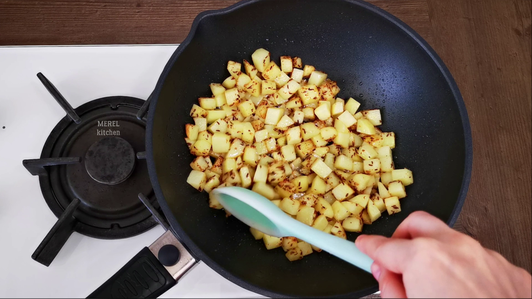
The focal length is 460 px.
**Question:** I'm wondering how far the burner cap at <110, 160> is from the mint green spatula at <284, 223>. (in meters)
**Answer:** around 0.199 meters

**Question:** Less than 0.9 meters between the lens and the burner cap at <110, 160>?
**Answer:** yes

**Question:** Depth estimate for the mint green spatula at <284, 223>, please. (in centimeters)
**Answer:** around 42.4 centimeters

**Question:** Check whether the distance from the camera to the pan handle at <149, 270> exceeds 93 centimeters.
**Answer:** no

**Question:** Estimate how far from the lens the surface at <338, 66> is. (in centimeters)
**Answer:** around 56.6 centimeters

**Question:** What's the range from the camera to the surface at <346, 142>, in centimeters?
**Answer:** around 54.1 centimeters

